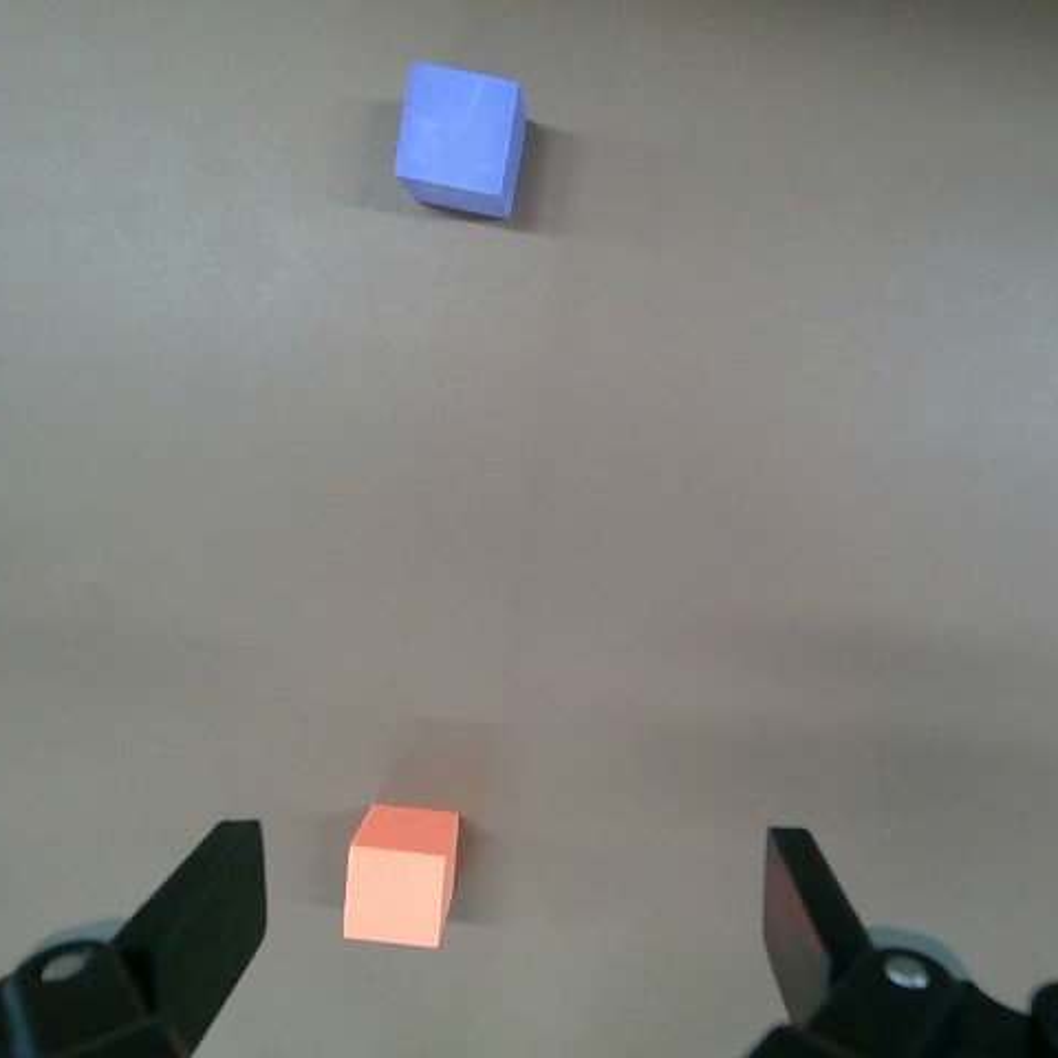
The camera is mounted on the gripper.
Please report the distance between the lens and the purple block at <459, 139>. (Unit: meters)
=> 0.458 meters
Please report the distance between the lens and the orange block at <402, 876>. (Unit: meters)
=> 0.526 meters
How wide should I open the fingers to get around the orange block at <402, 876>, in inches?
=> 2.7 inches
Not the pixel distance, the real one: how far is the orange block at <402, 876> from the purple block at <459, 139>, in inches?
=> 17.0 inches
